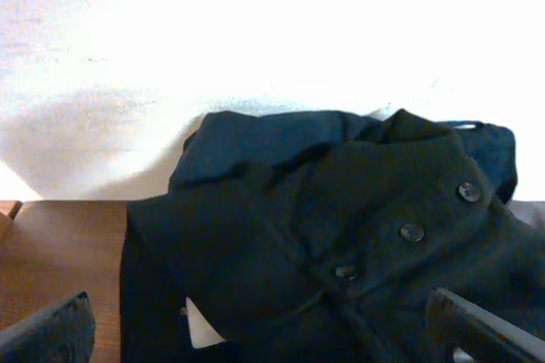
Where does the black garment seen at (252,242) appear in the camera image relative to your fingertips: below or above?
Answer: Above.
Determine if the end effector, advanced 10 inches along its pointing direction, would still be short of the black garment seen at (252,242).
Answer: No.
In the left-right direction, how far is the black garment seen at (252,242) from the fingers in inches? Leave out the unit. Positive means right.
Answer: -0.2
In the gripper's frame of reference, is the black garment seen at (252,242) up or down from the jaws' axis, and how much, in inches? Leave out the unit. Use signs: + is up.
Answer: -2.1
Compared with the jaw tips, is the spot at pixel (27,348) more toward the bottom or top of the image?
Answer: Bottom.
